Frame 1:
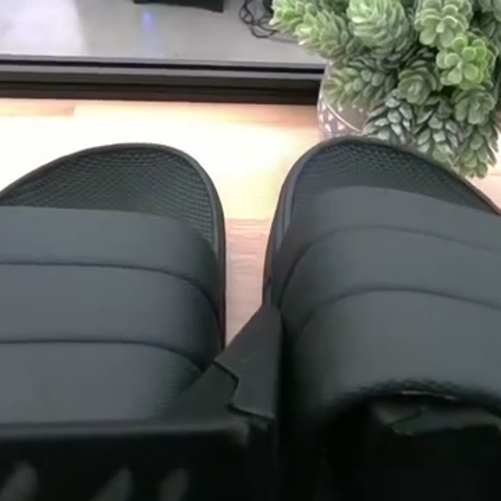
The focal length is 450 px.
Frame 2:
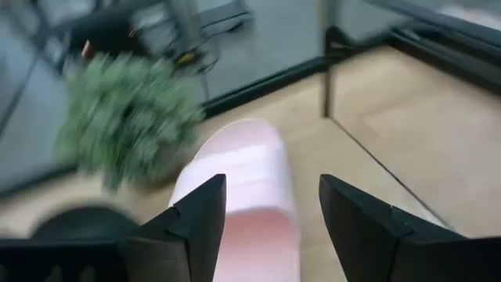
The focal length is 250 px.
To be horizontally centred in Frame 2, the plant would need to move right.
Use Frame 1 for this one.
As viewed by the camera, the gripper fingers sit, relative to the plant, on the left.
